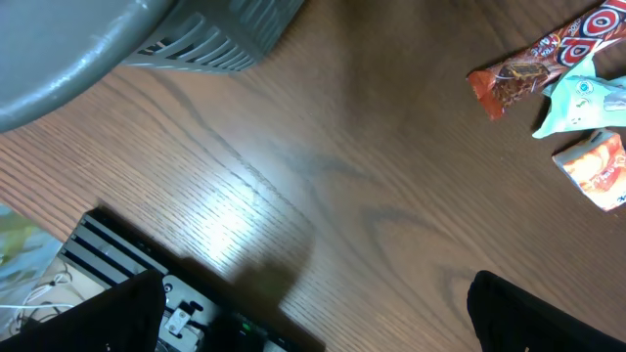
How far off is the black rail at (116, 259) from whoever took this picture? In m, please. Format: JSON Answer: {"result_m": 0.334}
I want to know how far the spot at pixel (530, 159) is from the camera. In m, please. Format: JSON Answer: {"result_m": 0.331}
What's the camera's distance to the spot at pixel (110, 251)? In m, please. Format: JSON Answer: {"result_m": 0.333}
How far is the spot at pixel (397, 325) from me, looking through this camera? In m, please. Format: JSON Answer: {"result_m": 0.363}
Can you measure the black rail at (116, 259) to the spot at pixel (397, 325)? In m, please. Format: JSON Answer: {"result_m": 0.317}
